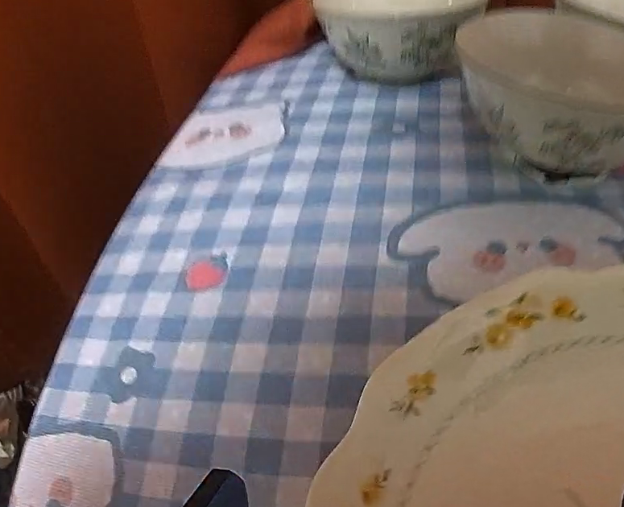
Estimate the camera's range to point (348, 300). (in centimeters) About 22.0 centimeters from the camera.
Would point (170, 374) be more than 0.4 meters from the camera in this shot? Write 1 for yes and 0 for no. 0
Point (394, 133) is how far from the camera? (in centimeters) 30.7 centimeters, roughly.
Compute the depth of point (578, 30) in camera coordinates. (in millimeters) I'd estimate 251 millimeters.
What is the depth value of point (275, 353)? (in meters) Roughly 0.209 meters from the viewpoint.
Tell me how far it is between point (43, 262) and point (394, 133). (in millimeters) Approximately 582 millimeters.
